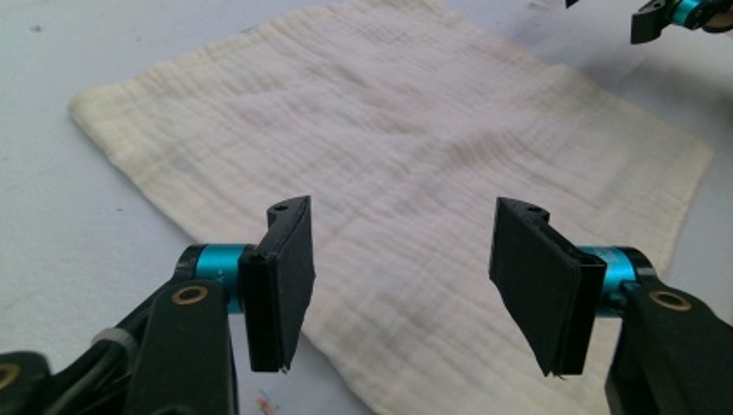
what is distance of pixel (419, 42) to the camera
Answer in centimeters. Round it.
30 cm

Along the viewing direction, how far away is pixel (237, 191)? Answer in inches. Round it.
7 in

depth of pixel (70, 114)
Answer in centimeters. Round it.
20 cm

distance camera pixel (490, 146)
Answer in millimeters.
238 mm

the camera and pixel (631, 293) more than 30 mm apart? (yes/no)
yes

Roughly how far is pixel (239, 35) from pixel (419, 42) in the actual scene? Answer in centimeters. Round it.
14 cm

